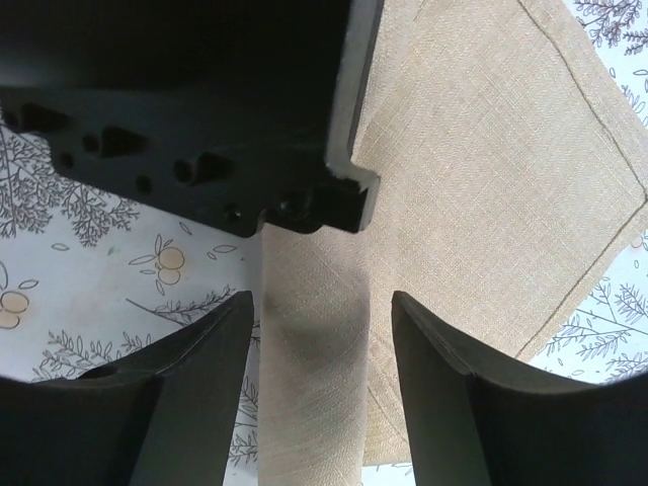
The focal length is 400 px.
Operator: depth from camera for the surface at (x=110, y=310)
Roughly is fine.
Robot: ~16 cm.
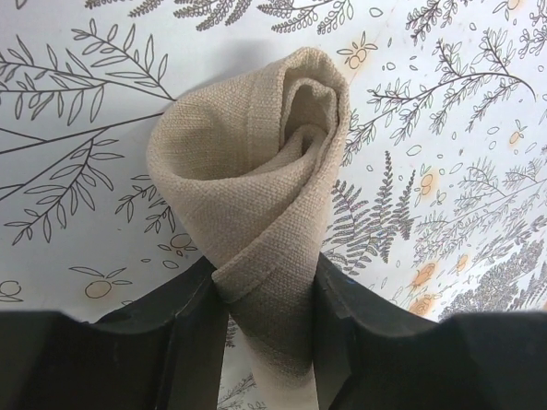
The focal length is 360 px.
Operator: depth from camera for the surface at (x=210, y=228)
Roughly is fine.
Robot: ~10 cm.
